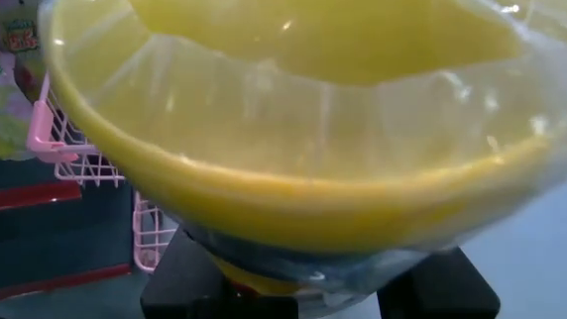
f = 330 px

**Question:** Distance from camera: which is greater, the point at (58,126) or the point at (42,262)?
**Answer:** point at (42,262)

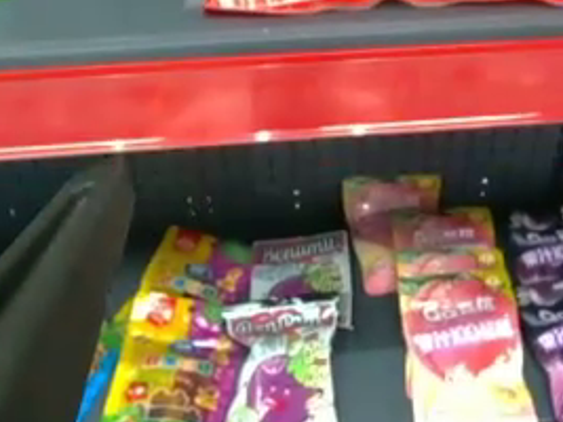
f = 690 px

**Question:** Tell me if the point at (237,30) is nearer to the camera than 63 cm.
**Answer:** Yes

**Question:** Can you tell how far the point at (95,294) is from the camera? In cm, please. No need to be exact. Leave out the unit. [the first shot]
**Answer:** 89

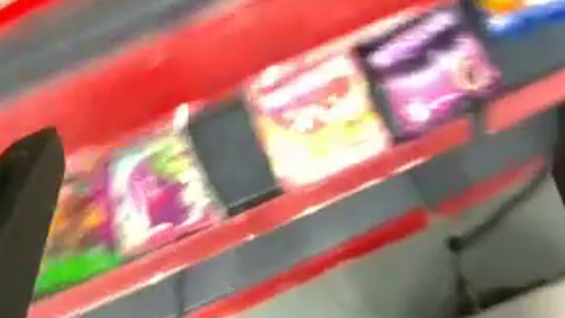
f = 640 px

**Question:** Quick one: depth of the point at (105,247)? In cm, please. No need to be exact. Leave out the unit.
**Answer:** 62

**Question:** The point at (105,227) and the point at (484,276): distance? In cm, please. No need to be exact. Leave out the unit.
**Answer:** 68

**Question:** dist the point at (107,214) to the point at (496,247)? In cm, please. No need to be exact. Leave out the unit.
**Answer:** 69

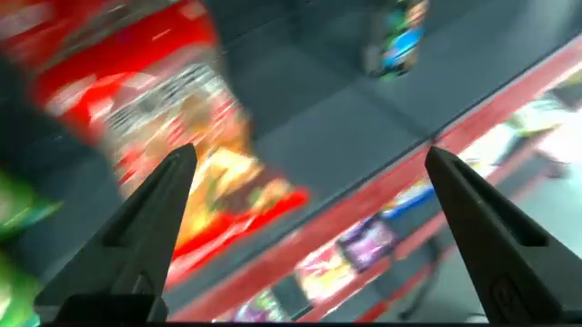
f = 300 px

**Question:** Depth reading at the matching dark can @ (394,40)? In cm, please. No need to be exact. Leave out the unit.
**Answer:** 38

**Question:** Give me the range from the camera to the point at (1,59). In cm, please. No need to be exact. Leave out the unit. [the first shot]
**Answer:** 46

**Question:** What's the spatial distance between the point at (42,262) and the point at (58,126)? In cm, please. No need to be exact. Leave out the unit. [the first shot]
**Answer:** 63

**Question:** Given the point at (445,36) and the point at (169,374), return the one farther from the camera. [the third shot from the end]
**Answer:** point at (169,374)

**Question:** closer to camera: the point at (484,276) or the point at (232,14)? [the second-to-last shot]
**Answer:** point at (232,14)

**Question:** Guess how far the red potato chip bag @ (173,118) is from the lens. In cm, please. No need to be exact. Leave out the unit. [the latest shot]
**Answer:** 31

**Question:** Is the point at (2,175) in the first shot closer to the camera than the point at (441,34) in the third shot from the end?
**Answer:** No

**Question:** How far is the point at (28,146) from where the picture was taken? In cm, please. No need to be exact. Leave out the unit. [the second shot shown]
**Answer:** 33

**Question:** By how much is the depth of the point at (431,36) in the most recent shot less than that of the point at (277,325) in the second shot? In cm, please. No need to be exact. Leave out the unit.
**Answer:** 21

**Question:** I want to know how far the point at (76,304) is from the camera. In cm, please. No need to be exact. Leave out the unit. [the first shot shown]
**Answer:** 88

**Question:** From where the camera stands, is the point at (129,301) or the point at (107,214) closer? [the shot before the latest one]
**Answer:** point at (107,214)

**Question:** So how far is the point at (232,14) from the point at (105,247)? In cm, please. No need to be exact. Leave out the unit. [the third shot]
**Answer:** 44

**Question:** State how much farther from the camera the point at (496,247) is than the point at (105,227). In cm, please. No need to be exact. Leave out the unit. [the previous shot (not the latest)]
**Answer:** 44

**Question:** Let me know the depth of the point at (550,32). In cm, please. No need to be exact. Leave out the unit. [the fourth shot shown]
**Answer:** 42

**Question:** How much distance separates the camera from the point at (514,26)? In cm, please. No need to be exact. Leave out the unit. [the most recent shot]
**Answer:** 45

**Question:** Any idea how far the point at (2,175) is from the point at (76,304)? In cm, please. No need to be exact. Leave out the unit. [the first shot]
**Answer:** 49

